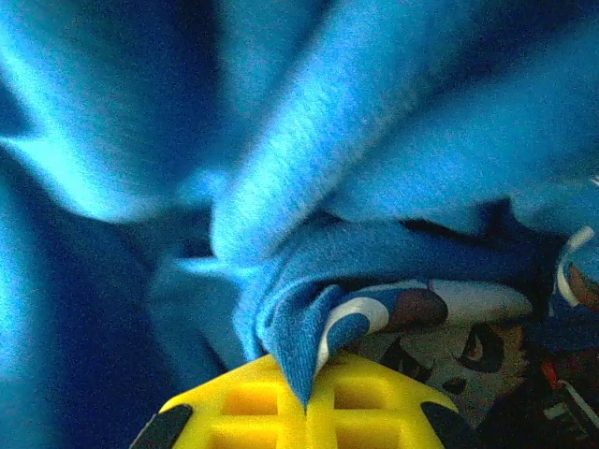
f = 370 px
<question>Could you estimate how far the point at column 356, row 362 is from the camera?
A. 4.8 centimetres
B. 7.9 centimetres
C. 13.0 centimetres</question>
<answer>B</answer>
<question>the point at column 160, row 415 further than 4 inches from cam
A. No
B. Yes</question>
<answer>A</answer>
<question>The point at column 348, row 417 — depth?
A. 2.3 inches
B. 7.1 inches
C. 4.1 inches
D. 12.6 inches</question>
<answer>A</answer>
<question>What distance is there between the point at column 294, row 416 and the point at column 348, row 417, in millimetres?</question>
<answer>9 millimetres.</answer>
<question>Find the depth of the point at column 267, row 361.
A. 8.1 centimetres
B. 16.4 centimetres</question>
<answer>A</answer>
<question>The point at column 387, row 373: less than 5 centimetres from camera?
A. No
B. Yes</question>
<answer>A</answer>
